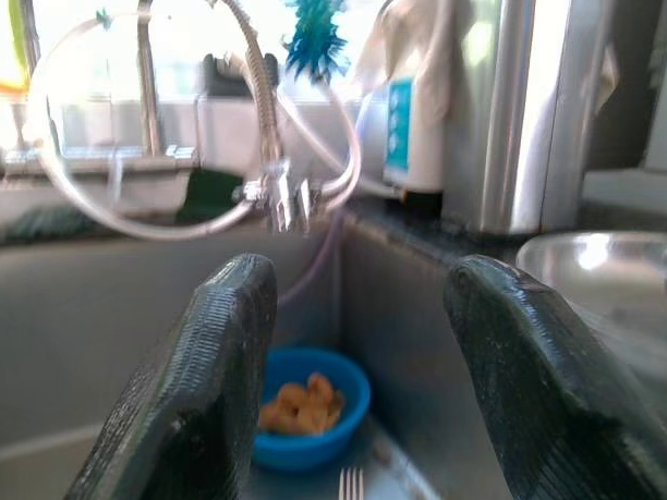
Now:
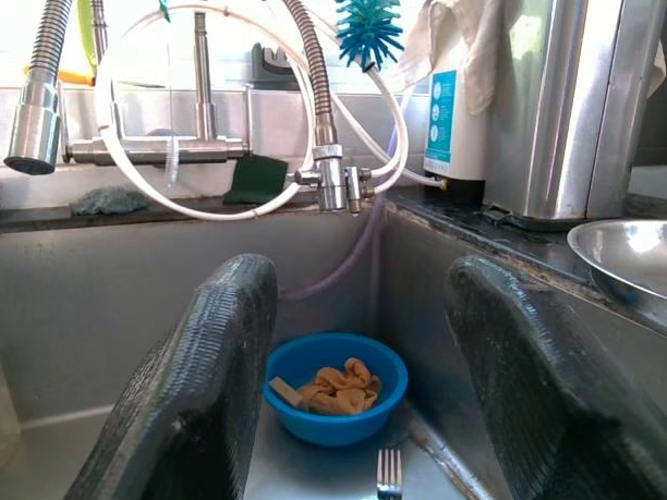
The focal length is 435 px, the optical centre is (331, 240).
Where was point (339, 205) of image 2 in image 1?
[288, 222]
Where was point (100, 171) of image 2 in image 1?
[37, 190]
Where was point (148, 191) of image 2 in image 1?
[90, 211]
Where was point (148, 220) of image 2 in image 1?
[93, 241]
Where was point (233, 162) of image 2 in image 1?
[186, 176]
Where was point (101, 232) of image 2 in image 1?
[40, 255]
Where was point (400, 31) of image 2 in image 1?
[345, 41]
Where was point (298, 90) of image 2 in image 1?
[251, 101]
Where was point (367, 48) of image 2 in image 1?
[315, 59]
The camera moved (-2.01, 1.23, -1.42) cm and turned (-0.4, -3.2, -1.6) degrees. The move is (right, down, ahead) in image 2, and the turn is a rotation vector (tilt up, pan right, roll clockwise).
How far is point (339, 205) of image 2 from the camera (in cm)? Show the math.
In image 1: (288, 222)
Lens distortion: small
With the camera's turn undone = (288, 222) rotated by (0.4, 3.2, 1.6) degrees = (313, 218)
Disparity in x = 313 - 339 = -26 px
Pixels from centre = 313 - 331 = -18 px
Depth = (focal length * move right - pixels from centre * move ahead) / disparity = (435 * (-2.01) - (-18) * (-1.42)) / (-26) = (-874.35 - 25.56) / (-26) = -899.91 / (-26) = 34.6 cm
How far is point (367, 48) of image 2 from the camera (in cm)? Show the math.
In image 1: (315, 59)
Lens distortion: small
With the camera's turn undone = (315, 59) rotated by (0.4, 3.2, 1.6) degrees = (344, 55)
Disparity in x = 344 - 367 = -23 px
Pixels from centre = 344 - 331 = 13 px
Depth = (focal length * move right - pixels from centre * move ahead) / disparity = (435 * (-2.01) - 13 * (-1.42)) / (-23) = (-874.35 - (-18.46)) / (-23) = -855.89 / (-23) = 37.2 cm
